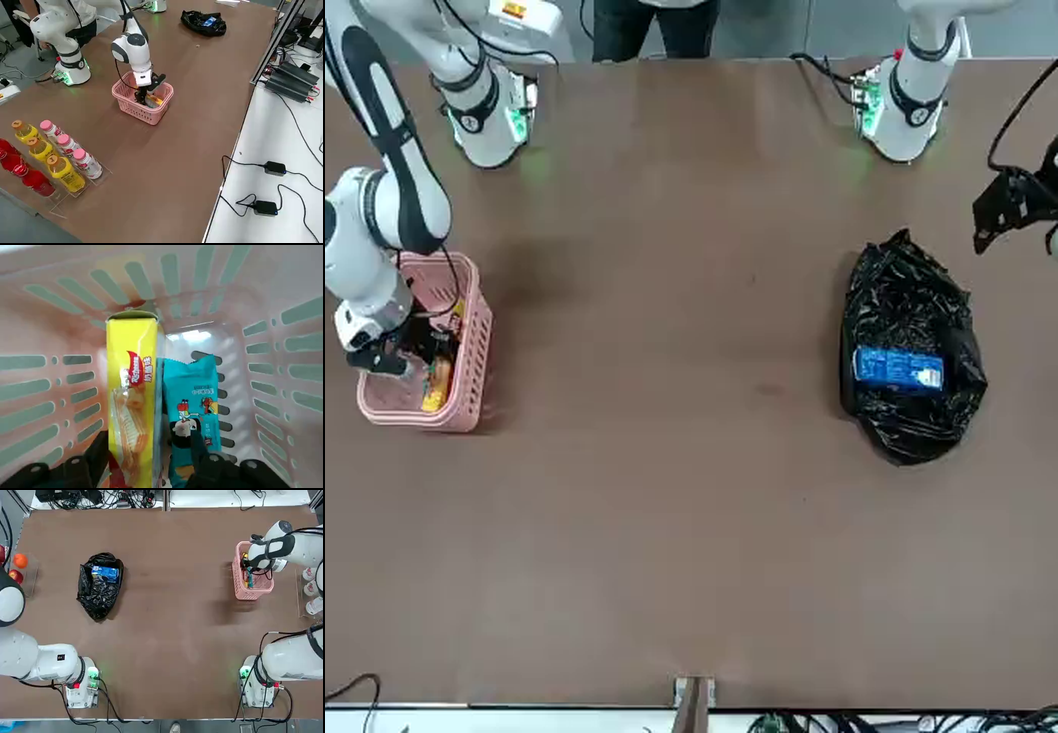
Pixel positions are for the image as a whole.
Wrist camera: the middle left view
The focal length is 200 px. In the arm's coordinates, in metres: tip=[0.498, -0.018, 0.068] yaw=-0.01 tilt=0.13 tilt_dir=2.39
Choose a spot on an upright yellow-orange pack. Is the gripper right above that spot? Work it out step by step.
Upright yellow-orange pack: pixel (132, 397)
Going straight down, the gripper lands at: (151, 436)
Gap right in the picture ≈ -0.005 m
Gap up in the picture ≈ 0.037 m
Picture right, in the arm's axes = (cos(yaw), sin(yaw)) = (cos(-0.01), sin(-0.01)) = (1.000, -0.010)
Picture up, in the arm's axes = (-sin(yaw), cos(yaw)) = (0.010, 1.000)
Move = gap right × picture right + gap up × picture up = -0.005 × (1.000, -0.010) + 0.037 × (0.010, 1.000) = (-0.005, 0.037) m
New position = tip + move = (0.498, -0.018) + (-0.005, 0.037) = (0.493, 0.019) m
Distance to move = √((-0.005)² + 0.037²) = 0.037 m
Lined up (within 0.02 m)? 0.037 ≥ 0.02, so no
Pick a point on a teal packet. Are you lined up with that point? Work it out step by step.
Teal packet: pixel (194, 392)
Going straight down, the gripper lands at: (151, 436)
Gap right in the picture ≈ 0.036 m
Gap up in the picture ≈ 0.029 m
Picture right, in the arm's axes = (cos(yaw), sin(yaw)) = (cos(-0.01), sin(-0.01)) = (1.000, -0.010)
Picture up, in the arm's axes = (-sin(yaw), cos(yaw)) = (0.010, 1.000)
Move = gap right × picture right + gap up × picture up = 0.036 × (1.000, -0.010) + 0.029 × (0.010, 1.000) = (0.036, 0.029) m
New position = tip + move = (0.498, -0.018) + (0.036, 0.029) = (0.534, 0.011) m
Distance to move = √(0.036² + 0.029²) = 0.046 m
Lined up (within 0.02 m)? 0.046 ≥ 0.02, so no
